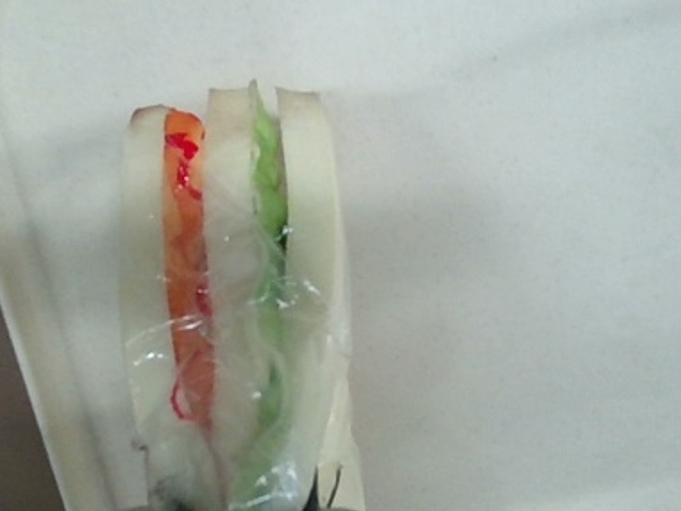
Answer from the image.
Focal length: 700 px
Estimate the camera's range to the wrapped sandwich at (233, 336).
12.5 centimeters
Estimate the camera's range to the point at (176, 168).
14.1 centimeters
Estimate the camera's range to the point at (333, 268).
14.0 centimeters
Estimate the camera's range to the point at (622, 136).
20.2 centimeters
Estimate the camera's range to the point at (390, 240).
21.0 centimeters
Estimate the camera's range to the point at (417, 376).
22.1 centimeters
